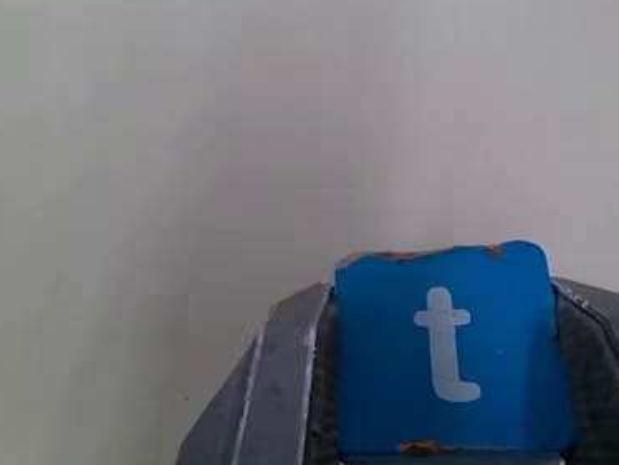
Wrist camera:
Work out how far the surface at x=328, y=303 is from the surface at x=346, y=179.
about 0.058m
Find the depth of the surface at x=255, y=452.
about 0.064m
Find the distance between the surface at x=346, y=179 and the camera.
about 0.148m
